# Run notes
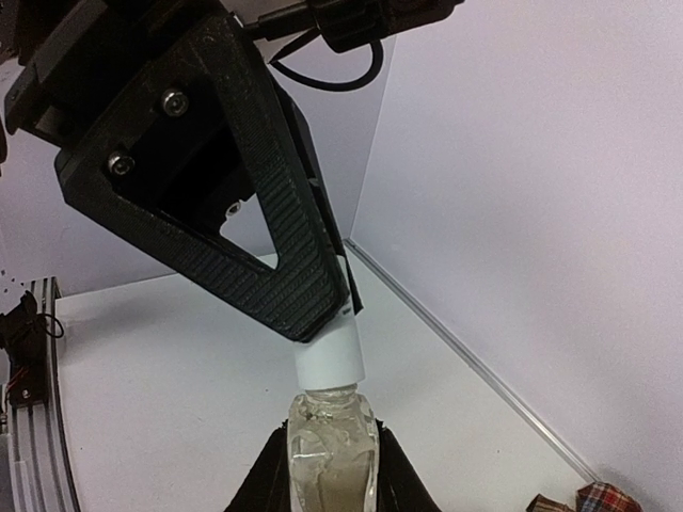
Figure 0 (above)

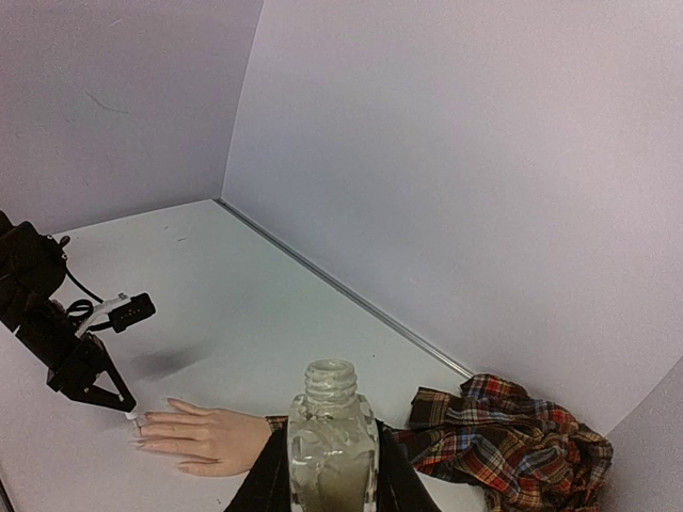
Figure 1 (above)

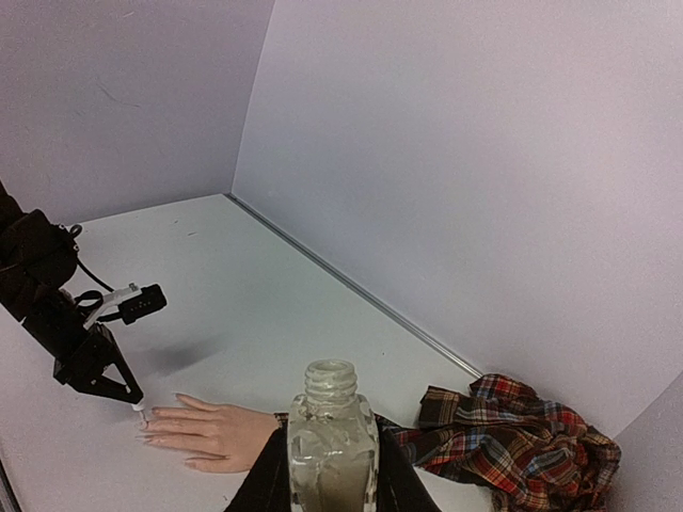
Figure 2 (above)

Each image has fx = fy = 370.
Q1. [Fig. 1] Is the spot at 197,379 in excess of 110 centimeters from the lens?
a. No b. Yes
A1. a. No

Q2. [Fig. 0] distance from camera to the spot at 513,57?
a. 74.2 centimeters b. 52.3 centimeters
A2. b. 52.3 centimeters

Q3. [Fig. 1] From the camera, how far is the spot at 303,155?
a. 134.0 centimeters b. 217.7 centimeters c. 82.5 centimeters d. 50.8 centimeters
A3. c. 82.5 centimeters

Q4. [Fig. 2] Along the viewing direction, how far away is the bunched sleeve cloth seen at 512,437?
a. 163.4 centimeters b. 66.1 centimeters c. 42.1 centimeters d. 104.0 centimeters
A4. c. 42.1 centimeters

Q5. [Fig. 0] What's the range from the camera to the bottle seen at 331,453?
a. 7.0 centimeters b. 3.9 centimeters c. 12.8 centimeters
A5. a. 7.0 centimeters

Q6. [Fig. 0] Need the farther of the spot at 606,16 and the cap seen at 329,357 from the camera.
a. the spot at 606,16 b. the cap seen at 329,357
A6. a. the spot at 606,16

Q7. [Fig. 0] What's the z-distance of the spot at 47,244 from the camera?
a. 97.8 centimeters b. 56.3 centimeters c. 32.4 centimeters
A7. b. 56.3 centimeters

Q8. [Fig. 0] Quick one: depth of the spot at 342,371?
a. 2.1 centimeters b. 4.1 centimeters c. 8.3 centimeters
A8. c. 8.3 centimeters

